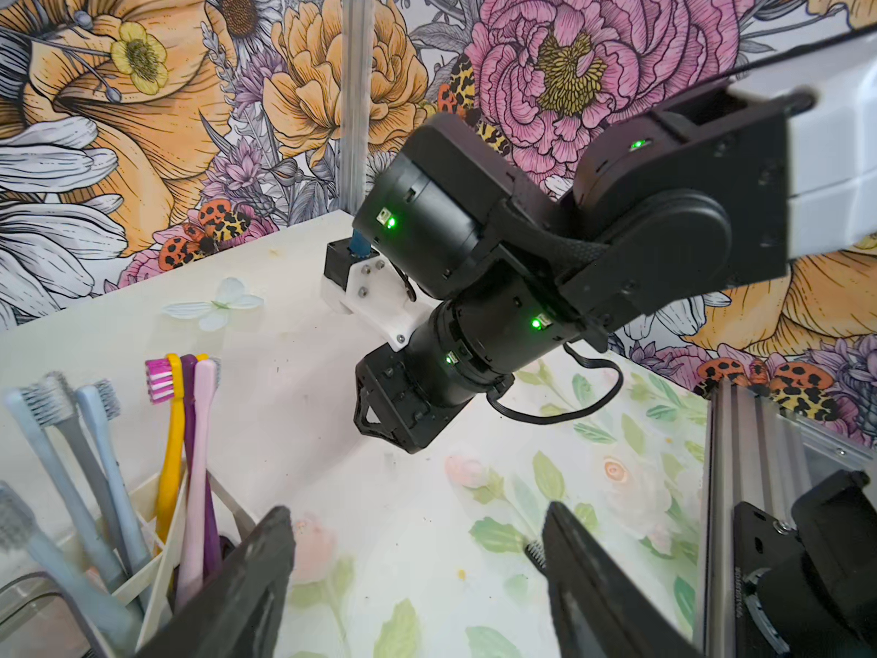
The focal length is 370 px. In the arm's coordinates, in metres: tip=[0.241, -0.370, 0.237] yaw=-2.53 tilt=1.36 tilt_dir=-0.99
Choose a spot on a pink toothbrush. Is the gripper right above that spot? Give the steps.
Pink toothbrush: pixel (208, 368)
Going straight down, the gripper lands: below the image
Offset right in the image: about -0.107 m
Offset up in the image: about 0.096 m
Image right, in the arm's axes = (cos(yaw), sin(yaw)) = (cos(-2.53), sin(-2.53)) = (-0.819, -0.574)
Image up, in the arm's axes = (-sin(yaw), cos(yaw)) = (0.574, -0.819)
Move = offset right * image right + offset up * image up = -0.107 * (-0.819, -0.574) + 0.096 * (0.574, -0.819) = (0.143, -0.017) m
Target = tip + move = (0.241, -0.370) + (0.143, -0.017) = (0.384, -0.387) m
Distance to move = sqrt(0.143^2 + (-0.017)^2) = 0.144 m
Lined up (within 0.02 m)? 0.144 >= 0.02, so no
